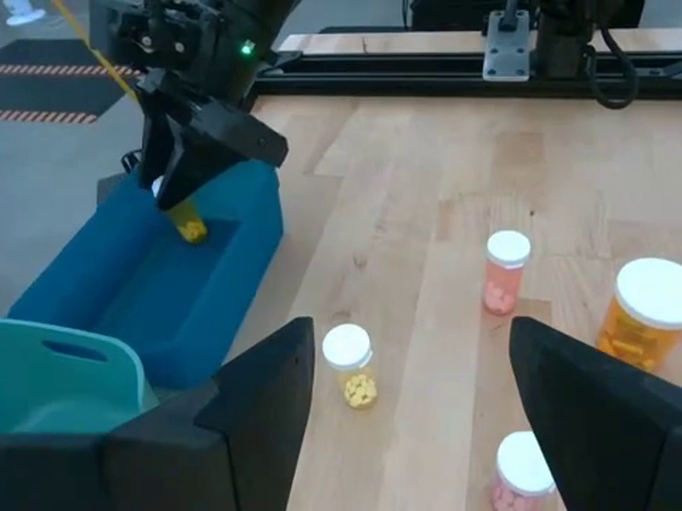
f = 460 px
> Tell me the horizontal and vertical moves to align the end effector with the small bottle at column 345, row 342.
Left by 0.025 meters and down by 0.074 meters.
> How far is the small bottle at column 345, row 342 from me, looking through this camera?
0.253 meters.
